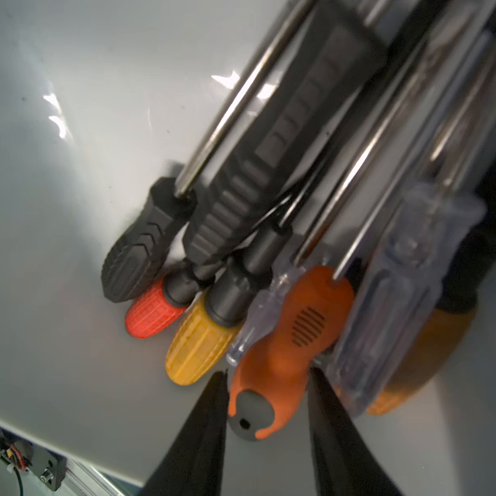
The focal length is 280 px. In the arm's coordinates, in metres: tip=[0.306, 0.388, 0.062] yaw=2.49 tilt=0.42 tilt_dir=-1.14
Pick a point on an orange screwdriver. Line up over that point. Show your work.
Orange screwdriver: at (295, 331)
Going straight down, the gripper lands at: (281, 387)
Gap right in the picture ≈ 0.003 m
Gap up in the picture ≈ 0.019 m
Picture right, in the arm's axes = (cos(yaw), sin(yaw)) = (cos(2.49), sin(2.49)) = (-0.795, 0.606)
Picture up, in the arm's axes = (-sin(yaw), cos(yaw)) = (-0.606, -0.795)
Move = gap right × picture right + gap up × picture up = 0.003 × (-0.795, 0.606) + 0.019 × (-0.606, -0.795) = (-0.014, -0.013) m
Goal = tip + move = (0.306, 0.388) + (-0.014, -0.013) = (0.292, 0.375) m
Length of the move = √((-0.014)² + (-0.013)²) = 0.019 m
Lined up already (within 0.02 m)? 0.019 < 0.02, so yes
